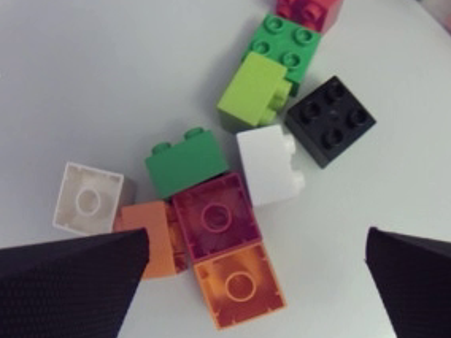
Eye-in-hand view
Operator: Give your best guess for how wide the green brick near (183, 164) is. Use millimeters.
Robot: Probably around 18 millimeters.
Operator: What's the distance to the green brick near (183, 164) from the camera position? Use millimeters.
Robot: The camera is 147 millimeters from the green brick near (183, 164).
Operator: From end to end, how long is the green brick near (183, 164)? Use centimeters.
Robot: I'd guess 3.2 centimeters.
